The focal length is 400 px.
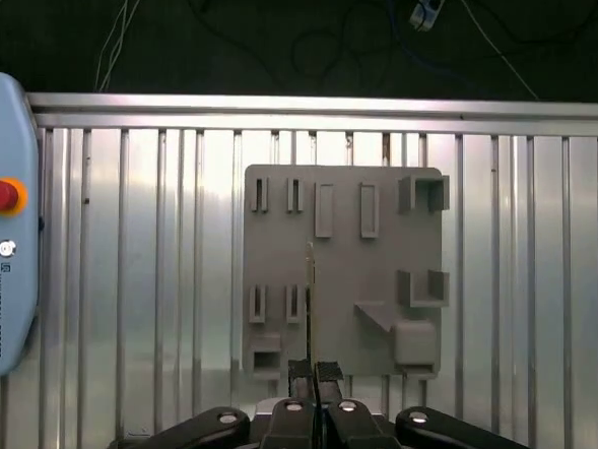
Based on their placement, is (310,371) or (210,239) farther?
(210,239)

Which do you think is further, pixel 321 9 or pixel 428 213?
pixel 321 9

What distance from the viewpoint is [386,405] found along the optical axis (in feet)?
1.40

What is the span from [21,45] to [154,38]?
0.42 metres

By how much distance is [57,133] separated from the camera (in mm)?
415

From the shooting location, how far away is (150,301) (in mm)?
416

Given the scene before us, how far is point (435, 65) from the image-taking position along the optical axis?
1.30 m

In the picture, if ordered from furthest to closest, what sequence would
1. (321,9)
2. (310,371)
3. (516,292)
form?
(321,9), (516,292), (310,371)

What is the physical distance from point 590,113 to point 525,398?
320 millimetres

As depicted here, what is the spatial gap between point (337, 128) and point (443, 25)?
1109mm

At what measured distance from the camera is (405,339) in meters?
0.28

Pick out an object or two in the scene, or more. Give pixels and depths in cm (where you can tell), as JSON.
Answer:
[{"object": "ram", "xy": [311, 280]}, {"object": "grey fixture plate", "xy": [370, 269], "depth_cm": 42.2}]

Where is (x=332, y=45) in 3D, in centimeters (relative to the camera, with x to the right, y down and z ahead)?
(10.6, -57.0, 127.7)

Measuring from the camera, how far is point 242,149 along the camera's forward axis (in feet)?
1.40

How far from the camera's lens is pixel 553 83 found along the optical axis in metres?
1.33

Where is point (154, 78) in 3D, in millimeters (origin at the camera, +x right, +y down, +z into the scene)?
(-453, -457, 1243)

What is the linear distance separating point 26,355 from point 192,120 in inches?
11.81

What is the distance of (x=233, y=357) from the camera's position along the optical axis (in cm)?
41.9
